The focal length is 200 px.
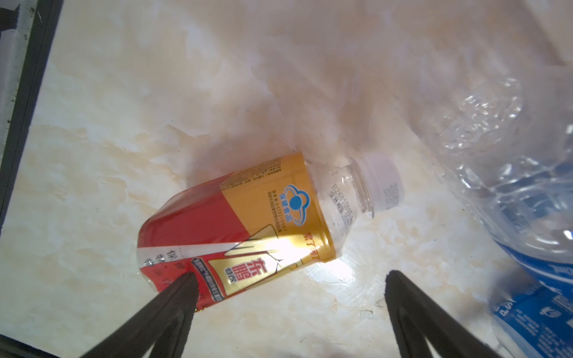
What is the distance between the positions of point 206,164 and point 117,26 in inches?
3.35

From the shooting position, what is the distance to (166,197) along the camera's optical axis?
14.5 centimetres

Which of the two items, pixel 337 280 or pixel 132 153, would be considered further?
pixel 337 280

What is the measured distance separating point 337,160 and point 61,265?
23.5cm

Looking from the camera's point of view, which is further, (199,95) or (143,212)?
(143,212)

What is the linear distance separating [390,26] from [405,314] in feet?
0.44

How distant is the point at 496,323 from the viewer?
0.17 meters

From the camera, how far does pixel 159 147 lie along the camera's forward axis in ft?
0.44

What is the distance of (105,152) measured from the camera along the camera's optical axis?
0.13 meters

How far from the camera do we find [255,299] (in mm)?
178

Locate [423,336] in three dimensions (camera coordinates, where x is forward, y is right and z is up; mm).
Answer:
(75, 50, -58)

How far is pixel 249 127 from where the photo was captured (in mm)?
129

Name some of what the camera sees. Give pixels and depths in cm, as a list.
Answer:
- red-gold bottle (242, 228): 8.9 cm

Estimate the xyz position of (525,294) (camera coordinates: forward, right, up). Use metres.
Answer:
(0.166, 0.196, -0.097)

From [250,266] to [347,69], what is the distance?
113 mm

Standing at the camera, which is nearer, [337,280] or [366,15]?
[366,15]

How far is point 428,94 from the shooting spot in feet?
0.41

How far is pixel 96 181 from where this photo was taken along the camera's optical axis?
0.14 metres
